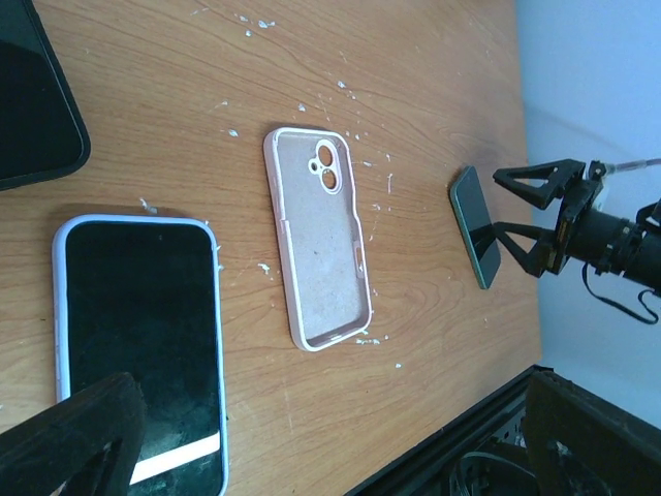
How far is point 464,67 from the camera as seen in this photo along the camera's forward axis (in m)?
0.516

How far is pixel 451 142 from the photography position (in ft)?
1.551

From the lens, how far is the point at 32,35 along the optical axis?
0.164m

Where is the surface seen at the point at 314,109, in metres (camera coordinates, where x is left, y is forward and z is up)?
(0.010, 0.304, 0.105)

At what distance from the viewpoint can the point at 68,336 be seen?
0.547ft

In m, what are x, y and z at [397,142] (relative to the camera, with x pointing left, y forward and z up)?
(-0.067, 0.386, 0.102)

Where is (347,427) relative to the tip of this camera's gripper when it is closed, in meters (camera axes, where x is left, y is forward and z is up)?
(-0.014, 0.211, -0.100)

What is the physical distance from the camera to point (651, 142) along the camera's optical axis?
609 millimetres

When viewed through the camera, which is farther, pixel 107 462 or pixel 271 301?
pixel 271 301

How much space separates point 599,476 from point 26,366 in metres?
0.197

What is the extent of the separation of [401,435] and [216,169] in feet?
0.907

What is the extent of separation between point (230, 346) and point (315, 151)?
0.150 m

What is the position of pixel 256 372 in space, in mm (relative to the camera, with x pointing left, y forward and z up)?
(43, 249, -76)

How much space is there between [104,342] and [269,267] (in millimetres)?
108

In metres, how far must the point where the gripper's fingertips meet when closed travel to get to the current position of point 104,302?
0.130

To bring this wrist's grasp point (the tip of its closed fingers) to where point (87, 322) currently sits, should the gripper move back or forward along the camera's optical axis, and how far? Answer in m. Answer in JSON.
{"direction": "forward", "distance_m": 0.077}

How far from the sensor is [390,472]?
0.344m

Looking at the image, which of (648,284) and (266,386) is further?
(648,284)

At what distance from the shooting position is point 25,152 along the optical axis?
0.160m

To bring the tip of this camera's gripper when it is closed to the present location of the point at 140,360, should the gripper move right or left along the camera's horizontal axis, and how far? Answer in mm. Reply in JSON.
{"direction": "left", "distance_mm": 88}

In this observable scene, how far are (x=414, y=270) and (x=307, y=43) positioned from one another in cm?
22.1

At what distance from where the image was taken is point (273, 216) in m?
0.268

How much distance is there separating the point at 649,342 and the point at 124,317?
730 millimetres

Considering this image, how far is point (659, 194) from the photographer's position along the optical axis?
0.601 m

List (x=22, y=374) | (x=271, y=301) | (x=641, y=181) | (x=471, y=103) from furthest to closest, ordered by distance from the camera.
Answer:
(x=641, y=181), (x=471, y=103), (x=271, y=301), (x=22, y=374)

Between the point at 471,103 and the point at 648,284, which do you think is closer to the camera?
the point at 648,284

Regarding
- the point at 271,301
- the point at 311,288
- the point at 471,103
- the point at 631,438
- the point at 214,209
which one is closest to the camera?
the point at 631,438
